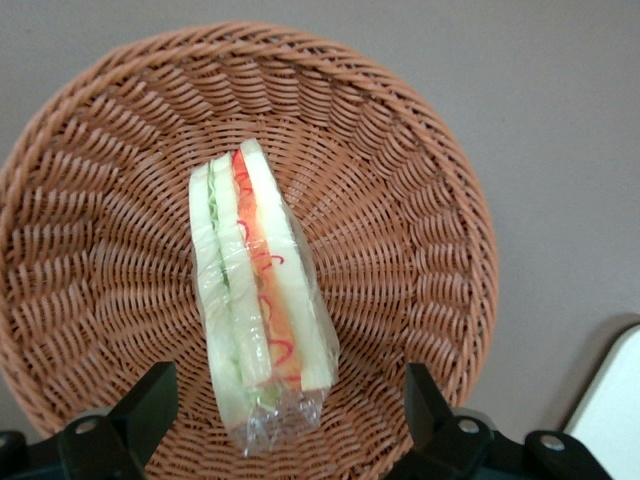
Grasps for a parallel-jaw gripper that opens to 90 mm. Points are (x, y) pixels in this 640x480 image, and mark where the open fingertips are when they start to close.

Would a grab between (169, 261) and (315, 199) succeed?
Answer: Yes

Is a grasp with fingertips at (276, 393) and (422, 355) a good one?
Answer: No

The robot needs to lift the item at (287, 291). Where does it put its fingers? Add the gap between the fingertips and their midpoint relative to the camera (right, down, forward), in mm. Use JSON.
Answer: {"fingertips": [[190, 342], [336, 294]], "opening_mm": 74, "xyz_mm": [-29, 35, 186]}

